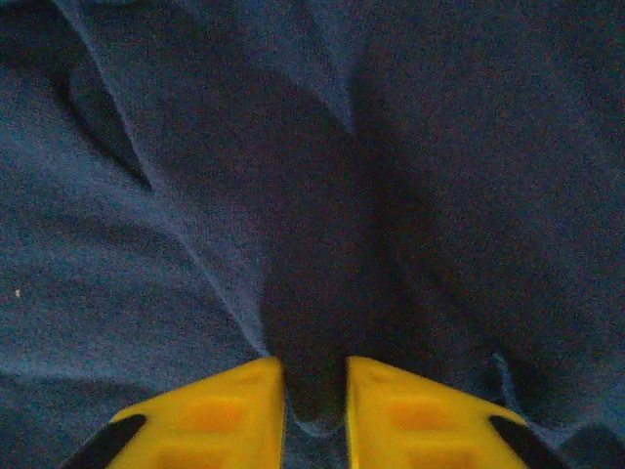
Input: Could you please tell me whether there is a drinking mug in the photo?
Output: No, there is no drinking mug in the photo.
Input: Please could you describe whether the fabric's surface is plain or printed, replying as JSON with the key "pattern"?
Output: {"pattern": "plain"}
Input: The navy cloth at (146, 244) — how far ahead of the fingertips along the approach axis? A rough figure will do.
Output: around 19 mm
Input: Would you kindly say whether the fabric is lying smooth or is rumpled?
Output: The fabric is rumpled, with several folds and creases.
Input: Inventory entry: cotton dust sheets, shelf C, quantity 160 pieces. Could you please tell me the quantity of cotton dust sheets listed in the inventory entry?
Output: The inventory entry lists 160 pieces.
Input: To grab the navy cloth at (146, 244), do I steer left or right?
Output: left
